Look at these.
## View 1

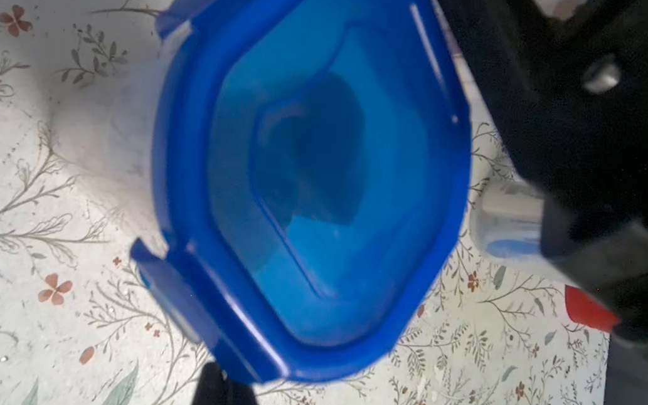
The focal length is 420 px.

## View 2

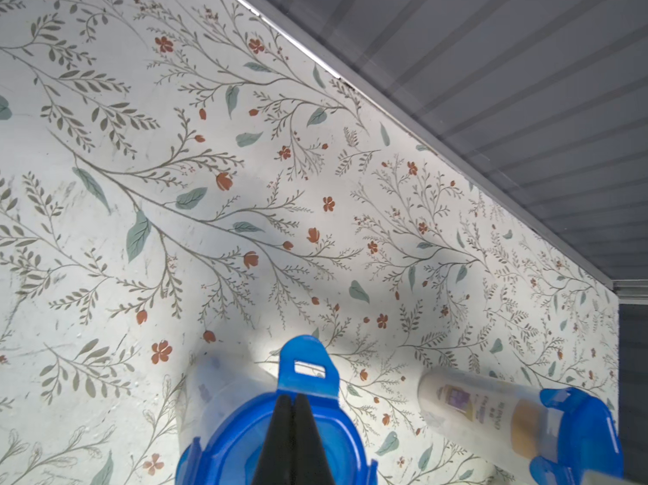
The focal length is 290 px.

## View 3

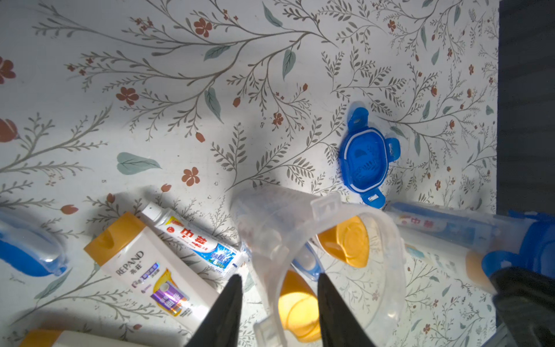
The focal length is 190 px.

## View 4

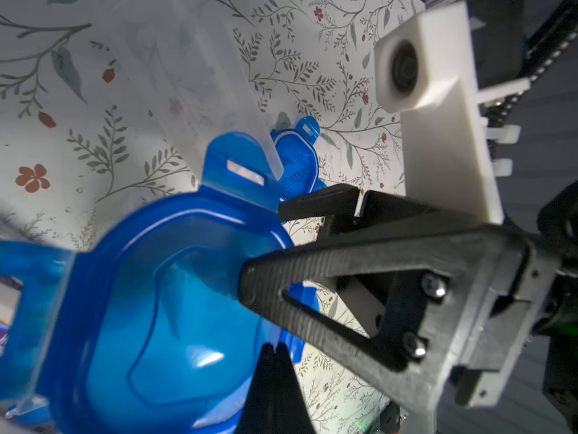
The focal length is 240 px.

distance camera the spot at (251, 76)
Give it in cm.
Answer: 24.5 centimetres
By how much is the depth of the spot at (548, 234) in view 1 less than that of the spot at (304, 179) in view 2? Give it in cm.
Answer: 23.0 centimetres
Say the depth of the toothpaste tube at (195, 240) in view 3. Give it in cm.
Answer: 17.6 centimetres
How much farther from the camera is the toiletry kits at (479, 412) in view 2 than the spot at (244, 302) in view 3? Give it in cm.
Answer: 8.5 centimetres
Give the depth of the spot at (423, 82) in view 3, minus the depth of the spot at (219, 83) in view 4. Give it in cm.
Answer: 8.7 centimetres
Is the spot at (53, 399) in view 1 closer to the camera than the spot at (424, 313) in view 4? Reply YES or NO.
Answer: NO
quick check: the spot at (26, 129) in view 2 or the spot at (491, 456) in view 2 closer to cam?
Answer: the spot at (26, 129) in view 2
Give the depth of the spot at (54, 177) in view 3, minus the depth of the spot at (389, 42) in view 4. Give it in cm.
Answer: 4.9 centimetres
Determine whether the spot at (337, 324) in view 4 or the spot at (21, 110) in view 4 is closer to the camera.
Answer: the spot at (337, 324) in view 4
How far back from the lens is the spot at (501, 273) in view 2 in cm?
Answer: 48.2 centimetres
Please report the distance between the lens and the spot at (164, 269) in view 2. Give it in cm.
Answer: 22.9 centimetres
